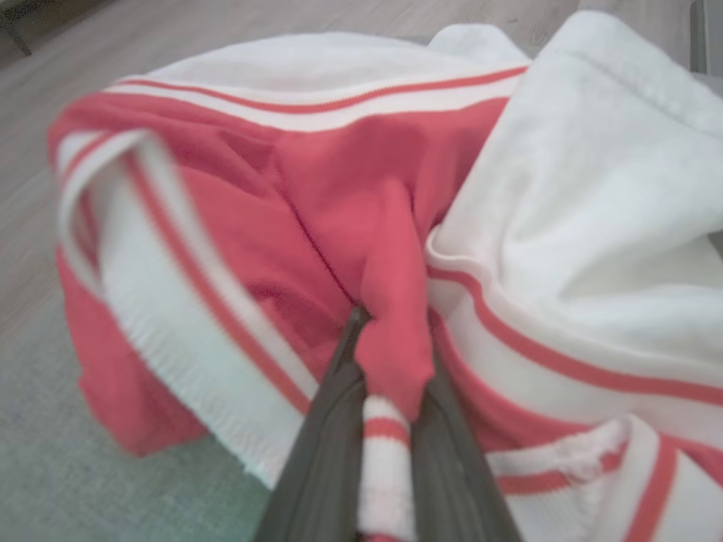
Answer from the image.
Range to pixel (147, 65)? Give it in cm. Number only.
95.2
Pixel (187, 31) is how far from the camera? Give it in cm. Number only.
104.0
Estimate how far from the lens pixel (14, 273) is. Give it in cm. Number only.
60.7
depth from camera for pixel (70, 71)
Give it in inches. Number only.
38.0
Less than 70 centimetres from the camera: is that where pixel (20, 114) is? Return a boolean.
false
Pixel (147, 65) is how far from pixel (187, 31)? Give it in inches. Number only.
6.9
